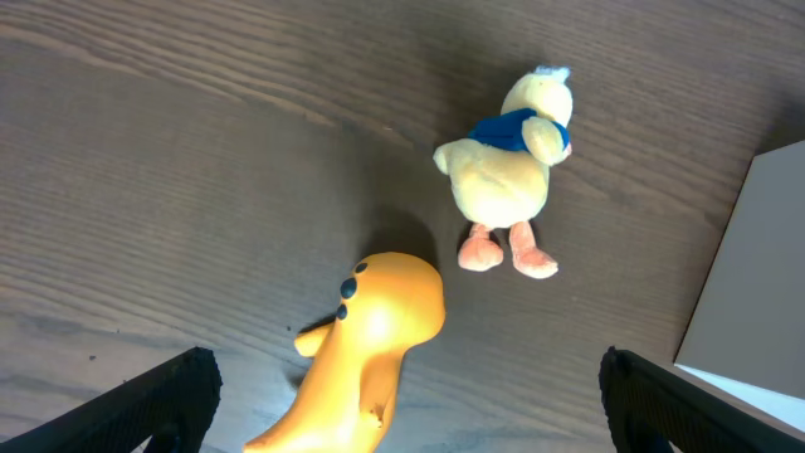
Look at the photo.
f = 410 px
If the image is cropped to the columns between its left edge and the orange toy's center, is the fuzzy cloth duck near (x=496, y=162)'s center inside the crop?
No
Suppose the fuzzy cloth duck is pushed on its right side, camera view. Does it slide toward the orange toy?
Yes
